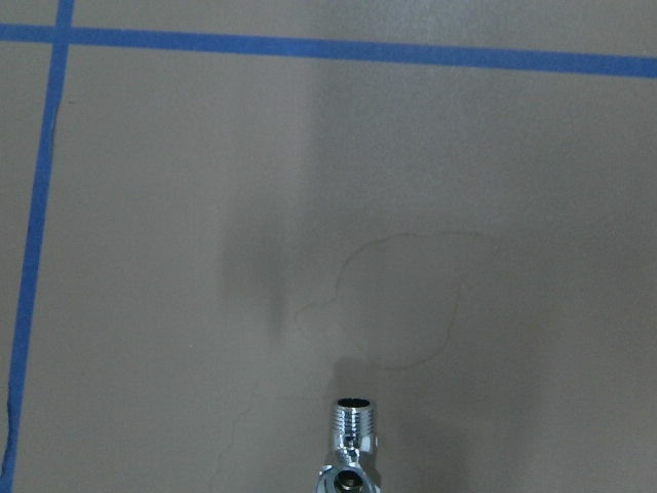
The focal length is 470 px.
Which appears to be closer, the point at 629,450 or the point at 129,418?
the point at 629,450

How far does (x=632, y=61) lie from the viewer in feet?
0.757

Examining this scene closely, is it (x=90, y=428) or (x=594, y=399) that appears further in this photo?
(x=90, y=428)

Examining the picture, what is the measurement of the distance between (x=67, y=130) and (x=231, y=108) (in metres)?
0.097

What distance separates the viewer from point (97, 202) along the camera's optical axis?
0.264m

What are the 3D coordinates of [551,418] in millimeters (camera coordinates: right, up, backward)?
(110, -86, -233)

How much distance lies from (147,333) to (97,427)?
0.199 ft

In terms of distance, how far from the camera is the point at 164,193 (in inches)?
10.21

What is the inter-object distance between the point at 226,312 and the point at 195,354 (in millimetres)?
29

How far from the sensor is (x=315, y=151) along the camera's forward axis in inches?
9.82

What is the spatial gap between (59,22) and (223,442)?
253 millimetres

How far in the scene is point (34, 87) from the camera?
0.270 metres

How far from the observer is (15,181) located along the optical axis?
0.887ft

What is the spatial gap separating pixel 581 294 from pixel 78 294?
266 mm

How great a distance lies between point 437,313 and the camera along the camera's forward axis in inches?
9.47

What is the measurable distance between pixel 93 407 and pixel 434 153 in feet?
0.757

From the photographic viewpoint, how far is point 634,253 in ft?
0.753

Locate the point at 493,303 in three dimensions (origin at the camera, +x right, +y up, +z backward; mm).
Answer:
(82, -29, -237)

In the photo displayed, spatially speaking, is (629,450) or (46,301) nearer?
(629,450)

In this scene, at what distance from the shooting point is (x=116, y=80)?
26.4 cm

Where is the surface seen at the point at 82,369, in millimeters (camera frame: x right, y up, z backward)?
(-137, -70, -264)
